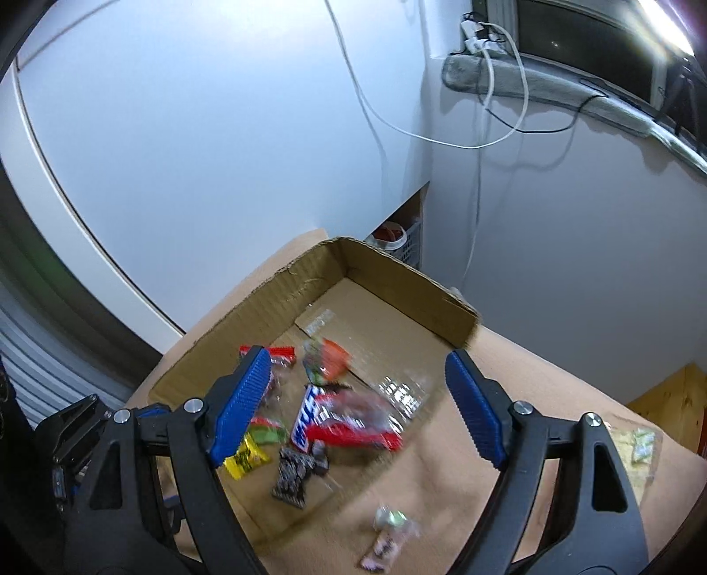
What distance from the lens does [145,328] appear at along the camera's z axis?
24.5 centimetres

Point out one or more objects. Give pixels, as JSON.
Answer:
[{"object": "greenish packet", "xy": [636, 447]}]

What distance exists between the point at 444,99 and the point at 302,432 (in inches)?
24.02

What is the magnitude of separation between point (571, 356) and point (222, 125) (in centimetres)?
97.9

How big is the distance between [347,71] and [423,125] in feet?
0.850

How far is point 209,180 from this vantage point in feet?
0.829

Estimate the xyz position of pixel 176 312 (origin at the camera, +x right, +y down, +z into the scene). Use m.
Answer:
(-0.222, 0.041, 0.283)

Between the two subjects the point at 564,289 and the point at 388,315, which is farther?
the point at 564,289

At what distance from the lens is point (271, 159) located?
302 mm

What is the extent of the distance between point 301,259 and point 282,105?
196mm

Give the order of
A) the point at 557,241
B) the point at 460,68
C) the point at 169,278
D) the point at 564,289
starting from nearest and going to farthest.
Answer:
the point at 169,278 → the point at 460,68 → the point at 557,241 → the point at 564,289

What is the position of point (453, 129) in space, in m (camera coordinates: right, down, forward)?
(0.213, -0.326, 0.501)

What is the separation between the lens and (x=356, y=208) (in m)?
0.477

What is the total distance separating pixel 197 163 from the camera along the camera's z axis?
233 mm

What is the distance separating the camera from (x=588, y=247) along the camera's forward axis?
0.424 metres

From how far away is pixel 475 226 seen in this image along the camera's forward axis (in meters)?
0.637

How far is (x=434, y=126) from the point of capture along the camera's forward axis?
1.720ft
